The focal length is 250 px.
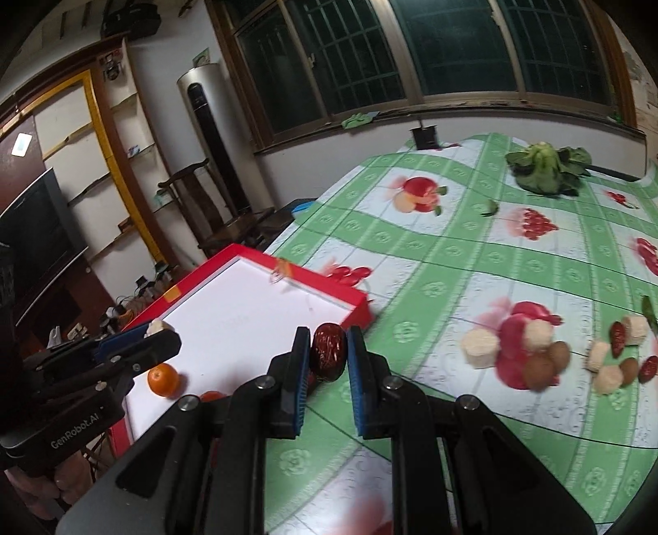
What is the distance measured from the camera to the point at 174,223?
1699mm

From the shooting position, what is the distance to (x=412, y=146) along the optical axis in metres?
0.525

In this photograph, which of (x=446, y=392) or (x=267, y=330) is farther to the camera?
(x=267, y=330)

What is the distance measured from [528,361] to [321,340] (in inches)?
5.53

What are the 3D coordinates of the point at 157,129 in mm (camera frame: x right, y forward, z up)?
(-1271, 1366, 1065)

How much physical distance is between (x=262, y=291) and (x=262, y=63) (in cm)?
210.3

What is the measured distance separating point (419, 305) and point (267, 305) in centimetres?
16.0

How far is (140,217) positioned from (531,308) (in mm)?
2038

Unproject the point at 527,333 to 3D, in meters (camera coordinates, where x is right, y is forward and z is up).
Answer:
(0.146, 0.136, -0.045)

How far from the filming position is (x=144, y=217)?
4.825 feet

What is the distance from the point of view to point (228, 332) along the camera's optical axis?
9.95 inches

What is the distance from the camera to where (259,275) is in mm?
331

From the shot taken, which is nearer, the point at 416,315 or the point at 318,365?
the point at 318,365

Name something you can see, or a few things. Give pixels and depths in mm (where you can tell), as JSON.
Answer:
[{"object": "orange", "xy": [163, 379], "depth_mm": 178}, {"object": "leafy green vegetable", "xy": [542, 168]}, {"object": "small black box", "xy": [425, 137], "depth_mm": 470}, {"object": "wrinkled dark red date", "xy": [326, 353], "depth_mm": 104}, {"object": "green fruit-print tablecloth", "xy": [452, 255], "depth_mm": 259}, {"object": "red box", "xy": [329, 283], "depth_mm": 241}]

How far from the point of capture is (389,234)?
33.2 centimetres

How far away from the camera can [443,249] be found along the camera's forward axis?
0.274 m

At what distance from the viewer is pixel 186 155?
1585 mm

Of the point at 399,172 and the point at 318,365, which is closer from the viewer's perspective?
the point at 318,365
